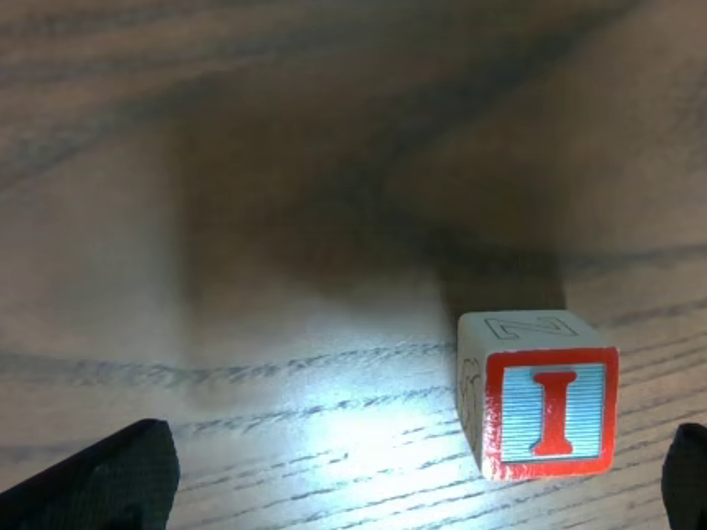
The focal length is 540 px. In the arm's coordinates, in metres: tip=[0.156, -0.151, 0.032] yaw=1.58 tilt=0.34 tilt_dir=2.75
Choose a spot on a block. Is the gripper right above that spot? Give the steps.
Block: at (537, 366)
Spot straight below the gripper: (389, 367)
Error right in the image ≈ 0.027 m
Error up in the image ≈ 0.010 m
Image right, in the arm's axes = (cos(yaw), sin(yaw)) = (cos(1.58), sin(1.58)) = (-0.009, 1.000)
Image up, in the arm's axes = (-sin(yaw), cos(yaw)) = (-1.000, -0.009)
Move = error right · image right + error up · image up = 0.027 · (-0.009, 1.000) + 0.010 · (-1.000, -0.009) = (-0.010, 0.027) m
Goal = tip + move = (0.156, -0.151) + (-0.010, 0.027) = (0.146, -0.124) m
Length of the move = √((-0.010)² + 0.027²) = 0.029 m
Lined up (within 0.02 m)? 0.029 ≥ 0.02, so no
